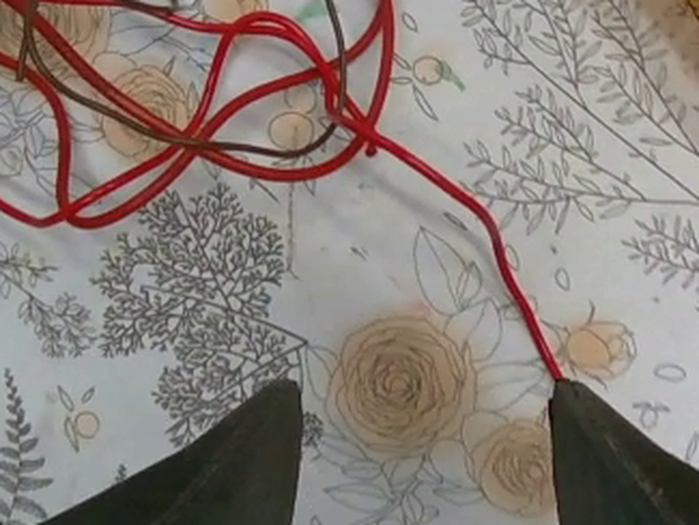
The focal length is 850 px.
| pixel <160, 153> distance from lens (mm) | 247 |
| pixel <482, 259> ↔ pixel <282, 485> distance (mm) | 120 |
| pixel <467, 394> z distance from camera (mm) | 234 |
| lens-to-pixel <482, 259> distance (mm) | 234 |
